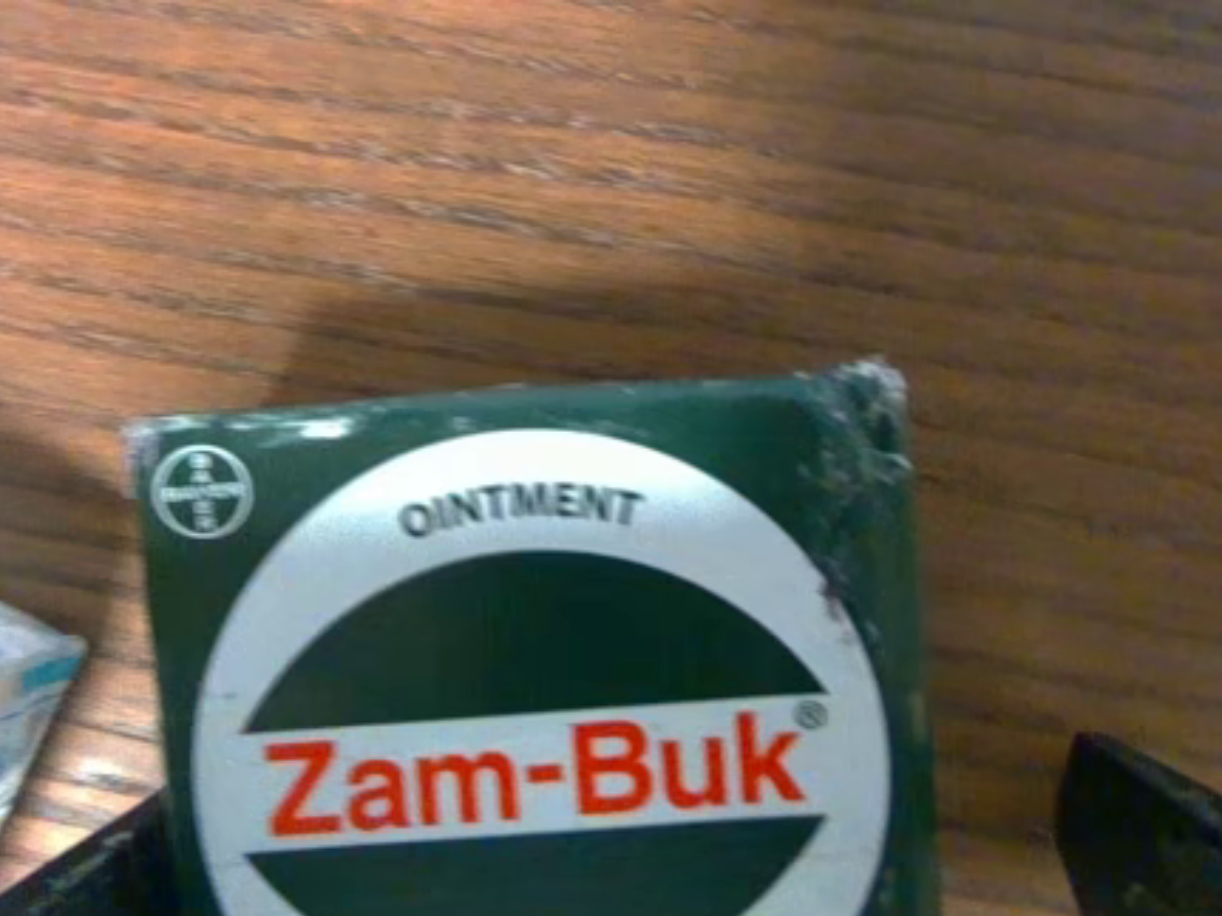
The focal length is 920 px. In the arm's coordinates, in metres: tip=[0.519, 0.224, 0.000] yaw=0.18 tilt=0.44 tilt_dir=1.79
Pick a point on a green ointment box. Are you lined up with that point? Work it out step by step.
Green ointment box: at (540, 608)
Going straight down, the gripper lands at: (602, 844)
Gap right in the picture ~ -0.004 m
Gap up in the picture ~ 0.026 m
Picture right, in the arm's axes = (cos(yaw), sin(yaw)) = (cos(0.18), sin(0.18)) = (0.984, 0.179)
Picture up, in the arm's axes = (-sin(yaw), cos(yaw)) = (-0.179, 0.984)
Move = gap right * picture right + gap up * picture up = -0.004 * (0.984, 0.179) + 0.026 * (-0.179, 0.984) = (-0.009, 0.025) m
Goal = tip + move = (0.519, 0.224) + (-0.009, 0.025) = (0.510, 0.249) m
Distance to move = sqrt((-0.009)**2 + 0.025**2) = 0.027 m
Lined up (within 0.02 m)? 0.027 >= 0.02, so no
